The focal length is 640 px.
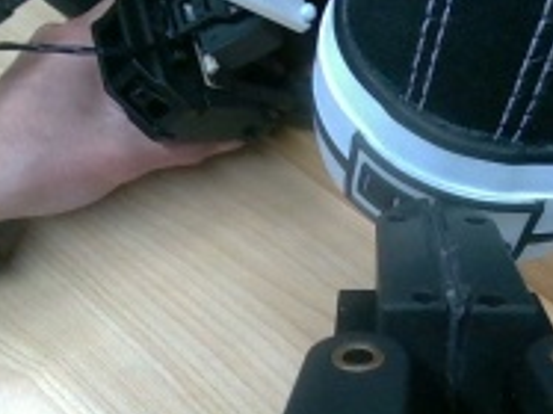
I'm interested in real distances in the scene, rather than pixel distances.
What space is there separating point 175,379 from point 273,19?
17.6 centimetres

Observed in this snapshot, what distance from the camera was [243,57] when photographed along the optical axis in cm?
28.0

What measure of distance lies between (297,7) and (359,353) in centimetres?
20.9

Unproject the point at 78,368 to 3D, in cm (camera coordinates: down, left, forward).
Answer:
(7.9, 9.4, 32.3)

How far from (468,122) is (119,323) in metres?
0.246

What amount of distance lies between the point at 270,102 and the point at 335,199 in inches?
3.01

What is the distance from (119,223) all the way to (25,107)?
0.091 meters

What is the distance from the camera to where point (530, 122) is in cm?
12.8

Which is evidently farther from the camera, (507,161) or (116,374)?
(116,374)

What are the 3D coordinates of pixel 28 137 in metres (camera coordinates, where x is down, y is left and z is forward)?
(-0.029, 0.104, 0.290)

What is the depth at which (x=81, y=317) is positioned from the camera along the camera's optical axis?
1.105ft

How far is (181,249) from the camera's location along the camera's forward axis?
0.353m

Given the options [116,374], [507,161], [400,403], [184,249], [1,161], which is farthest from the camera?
[184,249]

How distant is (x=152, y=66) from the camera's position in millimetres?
271

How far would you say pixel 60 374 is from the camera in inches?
12.69

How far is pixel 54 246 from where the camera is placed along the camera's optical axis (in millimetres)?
359

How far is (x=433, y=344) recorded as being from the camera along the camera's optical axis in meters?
0.080

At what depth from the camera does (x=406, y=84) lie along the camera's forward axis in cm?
13.7

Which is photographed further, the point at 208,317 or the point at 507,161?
the point at 208,317

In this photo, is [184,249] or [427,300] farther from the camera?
[184,249]

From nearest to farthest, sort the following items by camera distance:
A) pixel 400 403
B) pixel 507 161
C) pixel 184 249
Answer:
pixel 400 403 → pixel 507 161 → pixel 184 249

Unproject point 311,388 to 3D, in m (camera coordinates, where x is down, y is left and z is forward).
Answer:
(0.020, -0.004, 0.069)

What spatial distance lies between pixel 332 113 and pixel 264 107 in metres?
0.167
